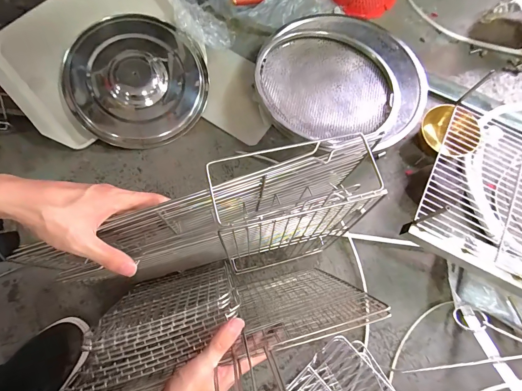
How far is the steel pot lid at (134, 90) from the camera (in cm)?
68.2
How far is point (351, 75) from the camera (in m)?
0.674
